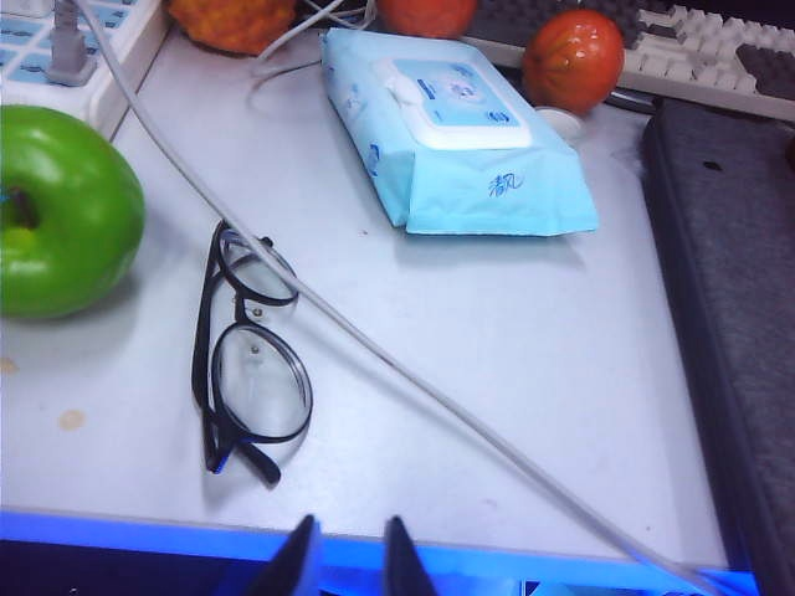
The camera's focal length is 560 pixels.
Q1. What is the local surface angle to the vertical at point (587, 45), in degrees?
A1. 44

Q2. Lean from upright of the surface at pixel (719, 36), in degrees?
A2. 78

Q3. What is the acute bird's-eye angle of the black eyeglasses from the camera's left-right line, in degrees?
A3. 77

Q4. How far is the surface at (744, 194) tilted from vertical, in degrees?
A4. 86

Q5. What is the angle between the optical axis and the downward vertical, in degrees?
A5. 45

